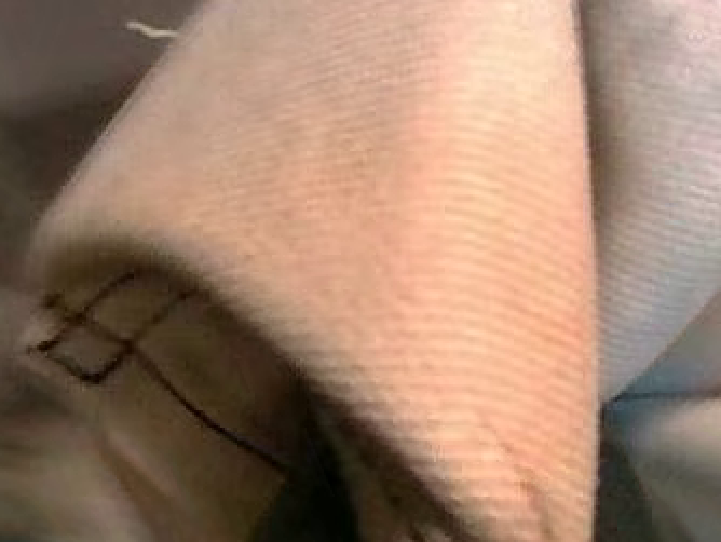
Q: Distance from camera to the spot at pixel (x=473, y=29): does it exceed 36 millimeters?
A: yes
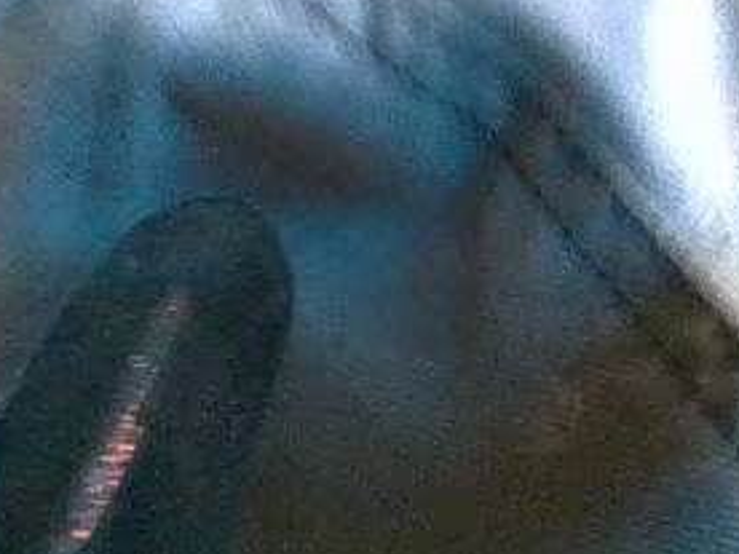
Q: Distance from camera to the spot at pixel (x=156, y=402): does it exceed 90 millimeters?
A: no
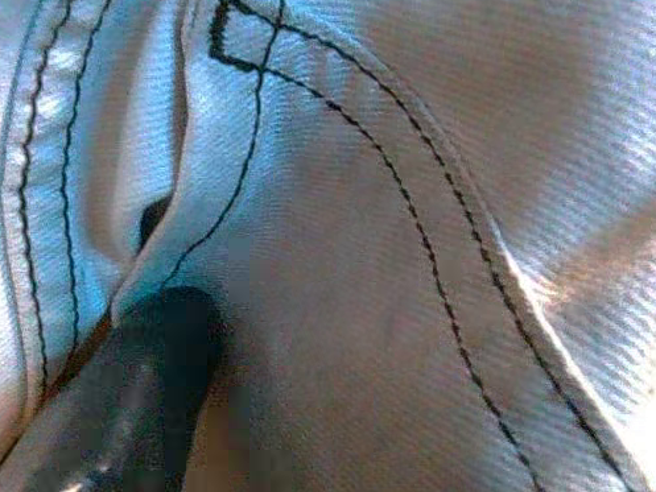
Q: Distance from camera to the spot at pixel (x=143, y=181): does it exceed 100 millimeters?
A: no
